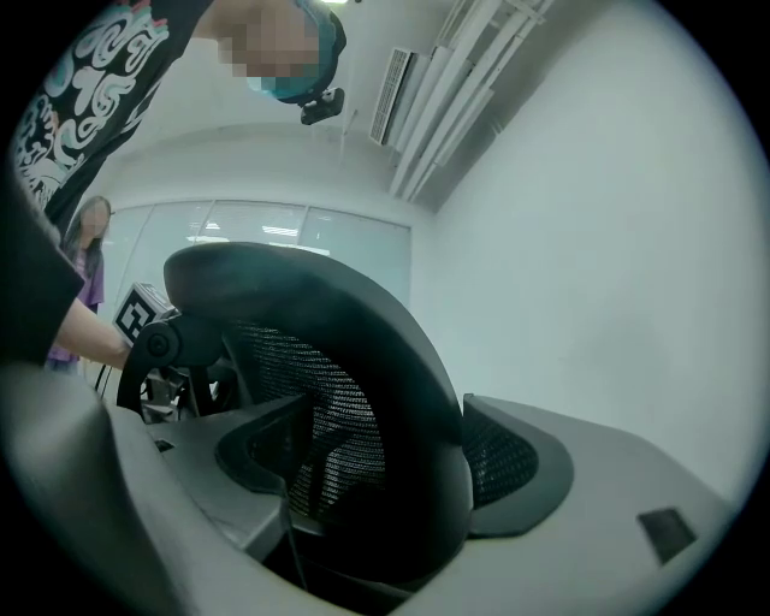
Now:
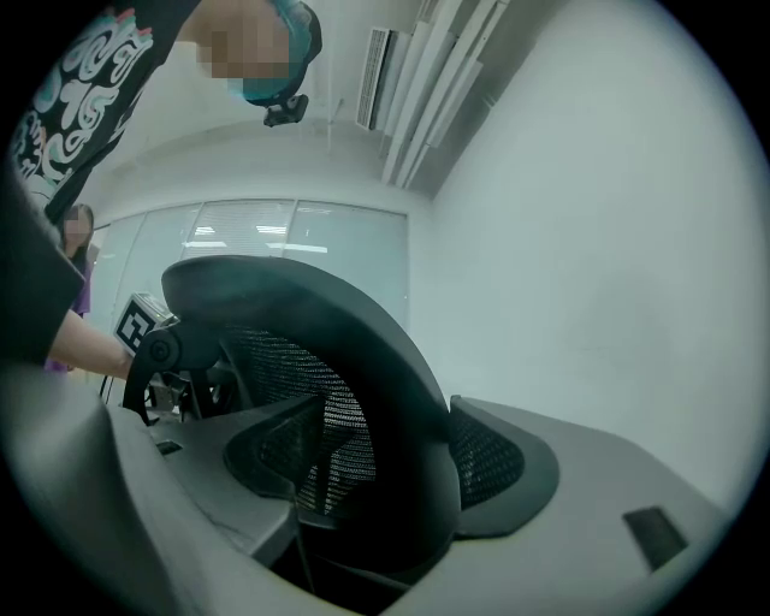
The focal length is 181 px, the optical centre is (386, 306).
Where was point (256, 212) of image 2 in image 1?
[264, 213]
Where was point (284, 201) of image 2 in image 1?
[292, 206]
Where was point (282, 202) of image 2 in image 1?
[290, 207]
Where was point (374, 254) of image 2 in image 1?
[378, 263]
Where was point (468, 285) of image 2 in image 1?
[463, 299]
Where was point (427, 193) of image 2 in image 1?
[431, 208]
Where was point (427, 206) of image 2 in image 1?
[430, 221]
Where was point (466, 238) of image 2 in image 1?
[464, 256]
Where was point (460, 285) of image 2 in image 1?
[455, 298]
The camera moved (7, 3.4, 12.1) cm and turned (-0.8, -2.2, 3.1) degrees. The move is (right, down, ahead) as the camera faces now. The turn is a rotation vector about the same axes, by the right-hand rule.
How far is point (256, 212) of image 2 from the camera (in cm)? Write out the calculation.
In image 1: (264, 213)
Lens distortion: too large to triangulate
Depth ≈ 133.3 cm
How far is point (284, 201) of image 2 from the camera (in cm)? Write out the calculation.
In image 1: (292, 206)
Lens distortion: too large to triangulate
Depth ≈ 140.8 cm
